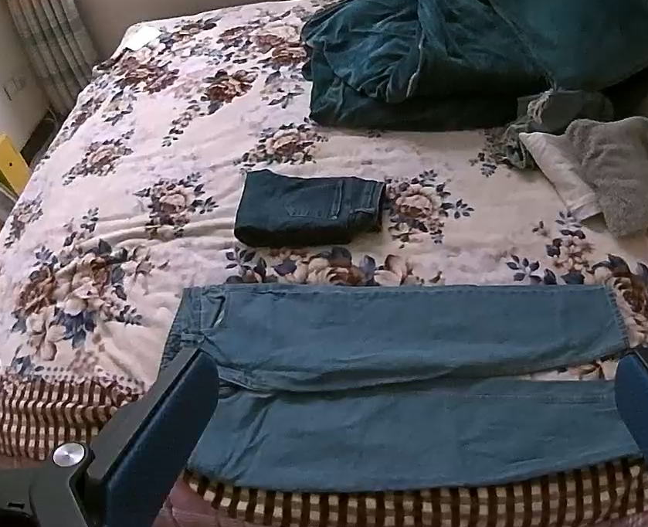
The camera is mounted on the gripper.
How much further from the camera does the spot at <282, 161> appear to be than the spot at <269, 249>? 14.6 cm
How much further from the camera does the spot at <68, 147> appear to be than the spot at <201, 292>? 40.2 cm
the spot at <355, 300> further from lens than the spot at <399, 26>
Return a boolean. false
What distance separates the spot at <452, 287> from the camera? 84.9 cm
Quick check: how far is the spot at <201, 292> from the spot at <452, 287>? 48.6 cm
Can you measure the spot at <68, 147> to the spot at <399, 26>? 107.2 cm
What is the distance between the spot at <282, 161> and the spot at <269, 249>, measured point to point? 25.6 cm
